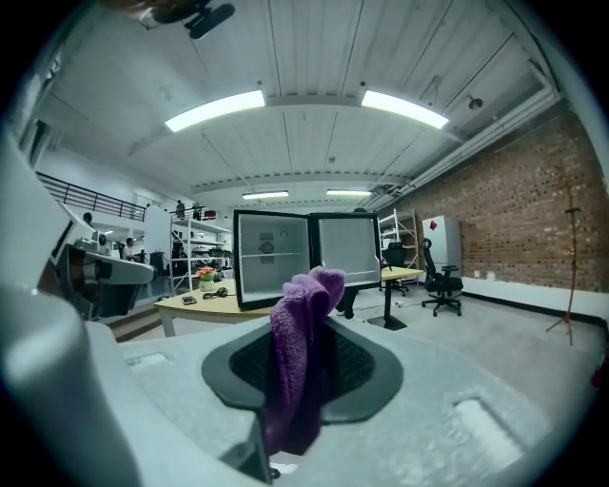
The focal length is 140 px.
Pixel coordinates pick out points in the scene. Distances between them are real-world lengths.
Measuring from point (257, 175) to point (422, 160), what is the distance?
371.9 cm

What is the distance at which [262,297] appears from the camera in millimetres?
673

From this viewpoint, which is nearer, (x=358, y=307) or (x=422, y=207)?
(x=358, y=307)

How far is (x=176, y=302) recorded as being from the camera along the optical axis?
648 mm

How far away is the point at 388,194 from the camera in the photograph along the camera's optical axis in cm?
370.4

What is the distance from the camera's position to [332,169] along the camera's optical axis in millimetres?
3030

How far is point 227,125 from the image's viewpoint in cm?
154.1

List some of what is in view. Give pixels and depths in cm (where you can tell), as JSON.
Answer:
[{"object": "brick wall", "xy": [514, 220]}, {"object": "cloth", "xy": [300, 334], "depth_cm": 7.5}]

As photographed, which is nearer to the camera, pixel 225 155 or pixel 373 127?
pixel 373 127

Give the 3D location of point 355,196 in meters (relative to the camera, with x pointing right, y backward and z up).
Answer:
(1.578, -4.421, 1.641)

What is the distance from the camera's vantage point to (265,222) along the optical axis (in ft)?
2.349

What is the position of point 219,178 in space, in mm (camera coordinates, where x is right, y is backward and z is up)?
(-2061, -2916, 1617)

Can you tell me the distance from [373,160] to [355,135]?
0.909 m

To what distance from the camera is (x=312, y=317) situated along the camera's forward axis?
81mm

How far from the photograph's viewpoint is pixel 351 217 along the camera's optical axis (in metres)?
0.808

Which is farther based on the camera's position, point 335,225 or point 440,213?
point 440,213

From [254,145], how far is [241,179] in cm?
125.9

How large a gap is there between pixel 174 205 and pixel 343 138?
4.680 meters
